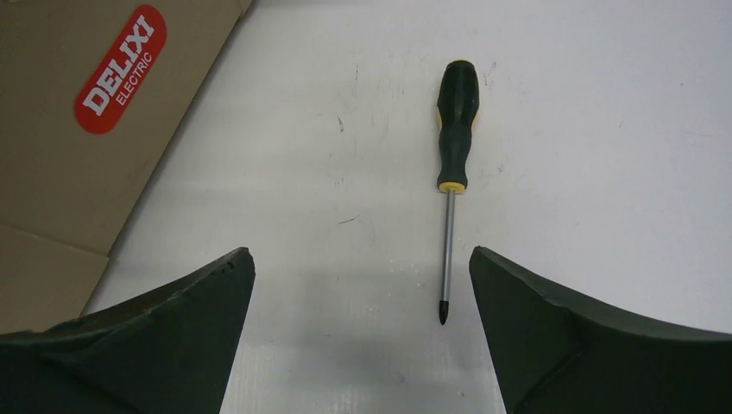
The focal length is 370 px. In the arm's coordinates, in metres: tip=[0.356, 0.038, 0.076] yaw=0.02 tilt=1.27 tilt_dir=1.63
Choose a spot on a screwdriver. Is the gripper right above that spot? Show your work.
Screwdriver: pixel (458, 101)
Spot straight below the gripper: (379, 284)
Gap right in the picture ~ 0.050 m
Gap up in the picture ~ 0.102 m
Picture right, in the arm's axes = (cos(yaw), sin(yaw)) = (cos(0.02), sin(0.02)) = (1.000, 0.020)
Picture up, in the arm's axes = (-sin(yaw), cos(yaw)) = (-0.020, 1.000)
Move = gap right * picture right + gap up * picture up = 0.050 * (1.000, 0.020) + 0.102 * (-0.020, 1.000) = (0.048, 0.103) m
New position = tip + move = (0.356, 0.038) + (0.048, 0.103) = (0.404, 0.141) m
Distance to move = sqrt(0.048**2 + 0.103**2) = 0.114 m
Lined up (within 0.02 m)? 0.114 >= 0.02, so no
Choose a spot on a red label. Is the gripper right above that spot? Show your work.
Red label: pixel (110, 90)
Spot straight below the gripper: (379, 284)
Gap right in the picture ~ -0.133 m
Gap up in the picture ~ 0.092 m
Picture right, in the arm's axes = (cos(yaw), sin(yaw)) = (cos(0.02), sin(0.02)) = (1.000, 0.020)
Picture up, in the arm's axes = (-sin(yaw), cos(yaw)) = (-0.020, 1.000)
Move = gap right * picture right + gap up * picture up = -0.133 * (1.000, 0.020) + 0.092 * (-0.020, 1.000) = (-0.135, 0.089) m
New position = tip + move = (0.356, 0.038) + (-0.135, 0.089) = (0.221, 0.127) m
Distance to move = sqrt((-0.135)**2 + 0.089**2) = 0.162 m
Lined up (within 0.02 m)? 0.162 >= 0.02, so no
